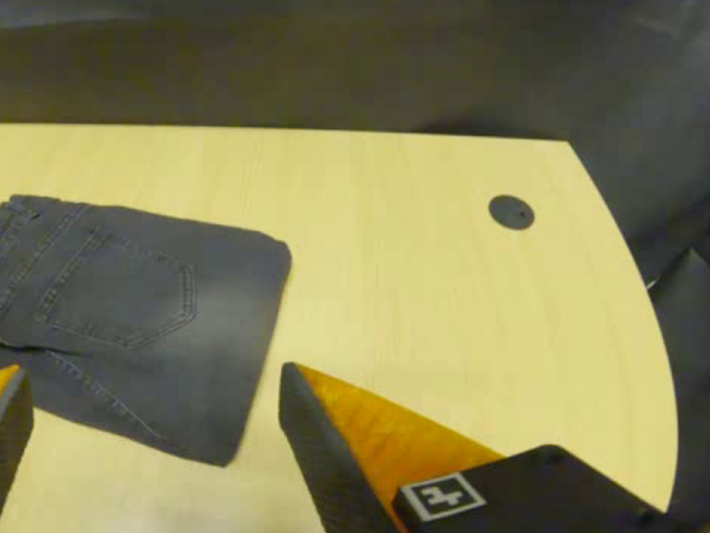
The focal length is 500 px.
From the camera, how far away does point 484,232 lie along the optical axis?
0.51m

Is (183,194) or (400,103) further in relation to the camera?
(400,103)

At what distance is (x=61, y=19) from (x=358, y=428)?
52.8 centimetres

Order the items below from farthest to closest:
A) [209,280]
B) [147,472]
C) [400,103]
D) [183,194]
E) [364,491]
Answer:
[400,103], [183,194], [209,280], [147,472], [364,491]

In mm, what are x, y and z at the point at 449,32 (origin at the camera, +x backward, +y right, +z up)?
(-478, 124, 270)

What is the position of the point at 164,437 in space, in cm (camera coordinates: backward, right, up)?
(-30.9, -11.9, -14.0)

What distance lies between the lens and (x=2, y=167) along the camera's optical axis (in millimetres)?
488

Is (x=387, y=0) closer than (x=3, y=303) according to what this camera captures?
No

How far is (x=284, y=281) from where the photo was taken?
426 mm

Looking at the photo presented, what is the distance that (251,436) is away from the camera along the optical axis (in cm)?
34.0

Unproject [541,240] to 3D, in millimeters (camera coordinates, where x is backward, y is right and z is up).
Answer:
(-515, 208, 21)

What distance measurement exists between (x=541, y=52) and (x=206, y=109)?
0.43 meters

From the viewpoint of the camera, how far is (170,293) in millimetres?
366

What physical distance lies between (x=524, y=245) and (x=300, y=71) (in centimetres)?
32.6

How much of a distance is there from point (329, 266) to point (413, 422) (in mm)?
337

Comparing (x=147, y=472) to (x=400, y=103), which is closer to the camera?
(x=147, y=472)

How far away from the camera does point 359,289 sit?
0.45m

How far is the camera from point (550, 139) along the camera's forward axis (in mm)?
650

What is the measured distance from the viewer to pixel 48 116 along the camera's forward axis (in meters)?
0.53

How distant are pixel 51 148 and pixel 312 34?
1.227 feet

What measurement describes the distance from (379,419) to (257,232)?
322 millimetres

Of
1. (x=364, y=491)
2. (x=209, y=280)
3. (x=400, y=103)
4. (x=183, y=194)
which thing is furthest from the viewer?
(x=400, y=103)

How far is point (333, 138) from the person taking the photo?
1.946 feet
